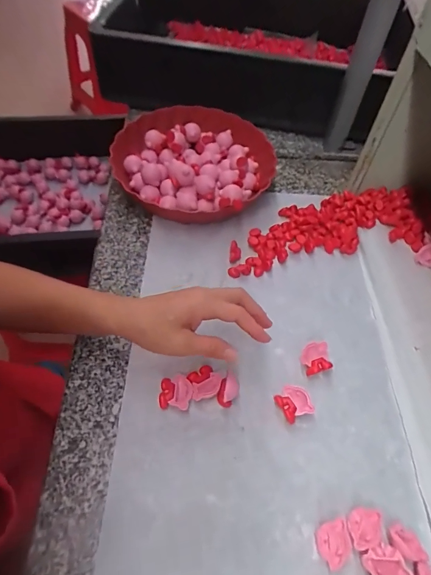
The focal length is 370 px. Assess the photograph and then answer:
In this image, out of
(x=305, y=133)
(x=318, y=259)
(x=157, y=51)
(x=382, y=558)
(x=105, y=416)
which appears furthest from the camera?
(x=305, y=133)

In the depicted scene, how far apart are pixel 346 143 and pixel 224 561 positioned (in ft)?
2.110

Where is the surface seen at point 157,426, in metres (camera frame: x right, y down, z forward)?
(-0.058, 0.140, 0.370)

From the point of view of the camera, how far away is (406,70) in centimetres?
43.0

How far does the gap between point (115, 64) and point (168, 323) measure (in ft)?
1.973

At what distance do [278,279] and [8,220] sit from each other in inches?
25.67

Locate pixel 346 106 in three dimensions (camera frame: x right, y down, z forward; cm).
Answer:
(21.3, -29.5, 59.6)

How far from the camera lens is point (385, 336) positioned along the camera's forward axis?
17.50 inches

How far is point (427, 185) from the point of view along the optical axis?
552 mm

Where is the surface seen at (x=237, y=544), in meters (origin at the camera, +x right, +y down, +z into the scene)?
(0.019, 0.226, 0.322)

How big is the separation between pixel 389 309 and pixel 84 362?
1.235ft

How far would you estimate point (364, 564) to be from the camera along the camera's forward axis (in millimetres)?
312

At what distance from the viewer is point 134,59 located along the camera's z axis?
2.113ft

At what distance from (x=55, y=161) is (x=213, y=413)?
815mm

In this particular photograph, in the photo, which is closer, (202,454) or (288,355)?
(202,454)

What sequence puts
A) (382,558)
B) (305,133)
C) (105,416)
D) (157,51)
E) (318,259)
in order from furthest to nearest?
(305,133) > (157,51) > (318,259) > (105,416) > (382,558)

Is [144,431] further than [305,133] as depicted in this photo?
No

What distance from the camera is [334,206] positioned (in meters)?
0.556

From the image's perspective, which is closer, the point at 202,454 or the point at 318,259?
the point at 202,454

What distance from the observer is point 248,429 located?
0.379 m

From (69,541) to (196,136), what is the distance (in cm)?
55.4

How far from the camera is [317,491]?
346 mm

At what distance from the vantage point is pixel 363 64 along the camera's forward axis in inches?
21.35
